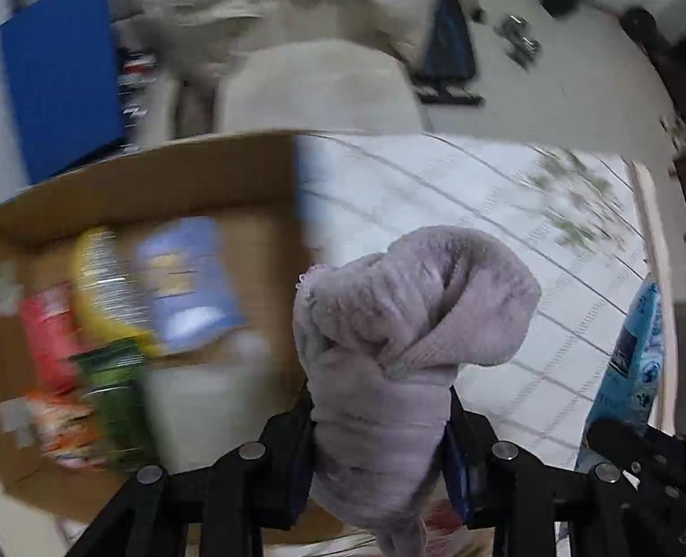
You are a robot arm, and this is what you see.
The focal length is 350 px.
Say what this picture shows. A black gripper holds a bunched-up, pale purple towel above a table, beside an open cardboard box of colourful packets.
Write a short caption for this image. A gripper holding a lilac towel next to a box of packets.
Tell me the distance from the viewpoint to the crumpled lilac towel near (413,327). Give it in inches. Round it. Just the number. 3
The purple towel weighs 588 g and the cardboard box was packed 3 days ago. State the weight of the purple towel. The purple towel weighs 588 g.
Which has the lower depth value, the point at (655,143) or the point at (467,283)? point at (467,283)
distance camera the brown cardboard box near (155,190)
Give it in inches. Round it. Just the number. 9
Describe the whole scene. A crumpled lilac towel is held between black gripper jaws over a table with a white, line-patterned cover. To the left is an open cardboard box holding several colourful packets, and a blue packet is at the right edge. A pale chair and a light floor with other objects are visible in the background.
